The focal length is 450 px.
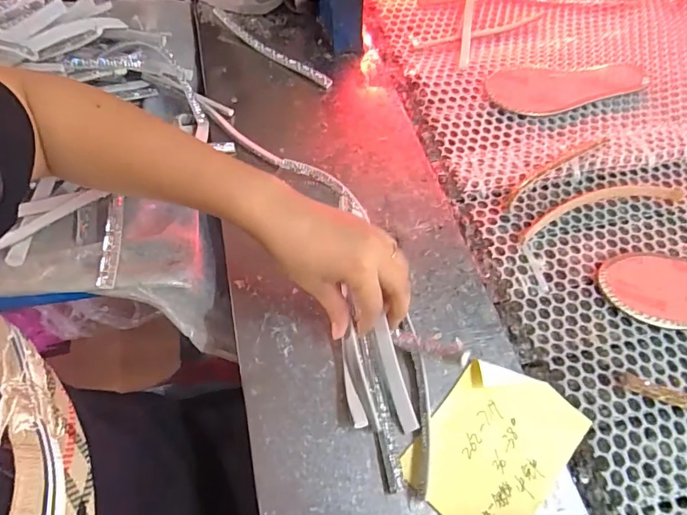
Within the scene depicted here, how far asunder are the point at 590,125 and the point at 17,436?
2.096 ft

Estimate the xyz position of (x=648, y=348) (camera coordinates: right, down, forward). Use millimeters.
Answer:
(288, 86, 421)

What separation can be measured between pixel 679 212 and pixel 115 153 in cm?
57.3

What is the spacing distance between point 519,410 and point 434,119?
14.50 inches

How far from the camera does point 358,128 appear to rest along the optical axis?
1.738 ft

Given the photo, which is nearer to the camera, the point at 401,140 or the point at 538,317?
the point at 538,317

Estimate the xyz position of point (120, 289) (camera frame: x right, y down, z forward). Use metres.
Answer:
(-0.199, 0.028, 0.399)

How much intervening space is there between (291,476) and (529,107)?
51.2 centimetres

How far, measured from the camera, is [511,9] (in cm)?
70.2

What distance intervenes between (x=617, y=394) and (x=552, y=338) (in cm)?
6.7

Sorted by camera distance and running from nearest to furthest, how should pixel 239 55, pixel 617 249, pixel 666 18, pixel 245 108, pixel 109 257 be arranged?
pixel 109 257
pixel 617 249
pixel 245 108
pixel 239 55
pixel 666 18

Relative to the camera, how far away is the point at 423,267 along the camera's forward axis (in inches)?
17.19

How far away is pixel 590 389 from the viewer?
38.9cm

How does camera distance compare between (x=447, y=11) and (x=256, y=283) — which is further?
(x=447, y=11)

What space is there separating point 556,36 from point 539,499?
24.92 inches

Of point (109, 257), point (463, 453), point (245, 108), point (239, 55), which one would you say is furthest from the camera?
point (239, 55)

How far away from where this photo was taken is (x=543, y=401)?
365mm

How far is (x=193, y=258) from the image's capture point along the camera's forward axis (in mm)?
426

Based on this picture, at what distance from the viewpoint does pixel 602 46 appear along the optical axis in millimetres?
646

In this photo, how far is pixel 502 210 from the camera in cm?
50.1

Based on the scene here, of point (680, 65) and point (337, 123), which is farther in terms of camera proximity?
point (680, 65)

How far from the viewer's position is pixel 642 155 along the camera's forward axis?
54.5cm

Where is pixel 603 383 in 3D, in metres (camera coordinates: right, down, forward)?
(0.229, 0.111, 0.393)
